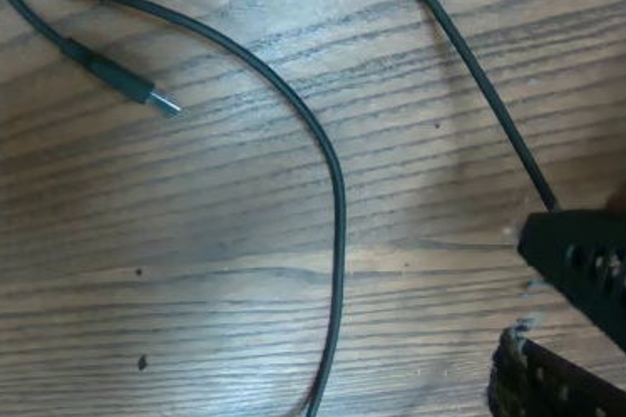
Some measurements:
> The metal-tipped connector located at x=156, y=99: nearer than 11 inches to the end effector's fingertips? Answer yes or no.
Yes
